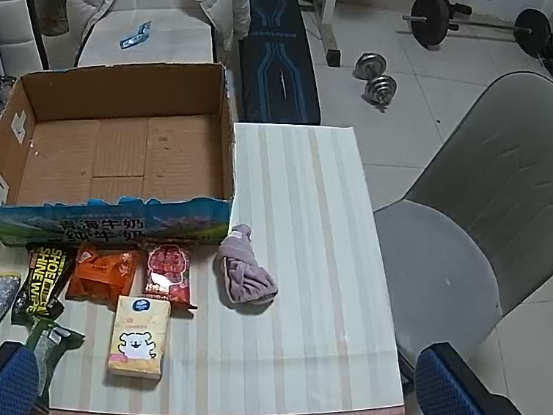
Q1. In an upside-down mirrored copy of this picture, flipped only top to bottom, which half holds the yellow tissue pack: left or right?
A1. Left.

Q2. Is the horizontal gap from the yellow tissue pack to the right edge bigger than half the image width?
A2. Yes.

